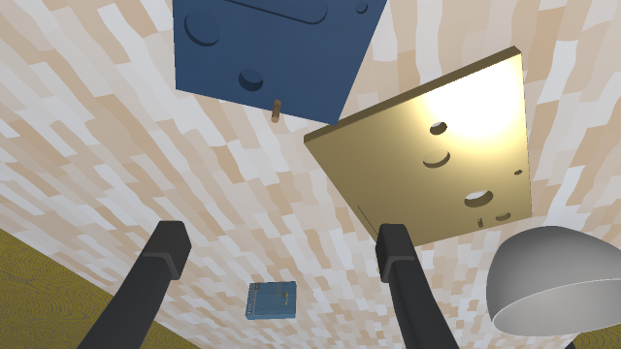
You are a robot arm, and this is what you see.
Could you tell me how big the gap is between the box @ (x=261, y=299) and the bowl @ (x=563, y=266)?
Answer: 24.3 cm.
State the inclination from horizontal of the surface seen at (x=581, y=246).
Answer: 68°.
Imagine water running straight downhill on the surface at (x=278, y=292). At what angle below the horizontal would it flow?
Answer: 90°.
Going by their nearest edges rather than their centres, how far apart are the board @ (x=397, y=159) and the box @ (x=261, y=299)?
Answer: 15.0 cm.
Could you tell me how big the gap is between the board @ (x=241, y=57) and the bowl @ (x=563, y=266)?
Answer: 25.4 cm.
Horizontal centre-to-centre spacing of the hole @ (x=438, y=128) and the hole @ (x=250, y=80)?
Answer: 15.1 cm.
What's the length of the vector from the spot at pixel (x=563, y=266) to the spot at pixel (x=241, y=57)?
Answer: 34.7 cm.
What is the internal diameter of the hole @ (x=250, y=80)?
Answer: 1.7 cm.
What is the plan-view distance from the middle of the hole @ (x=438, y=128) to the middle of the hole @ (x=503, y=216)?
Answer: 15.6 cm.
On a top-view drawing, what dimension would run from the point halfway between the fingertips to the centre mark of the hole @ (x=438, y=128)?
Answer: 12.4 cm.
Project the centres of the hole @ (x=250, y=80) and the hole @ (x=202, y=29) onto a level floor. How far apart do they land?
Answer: 4.3 cm.
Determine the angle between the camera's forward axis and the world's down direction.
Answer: 46°.
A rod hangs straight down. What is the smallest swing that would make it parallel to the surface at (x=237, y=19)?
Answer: 90°.
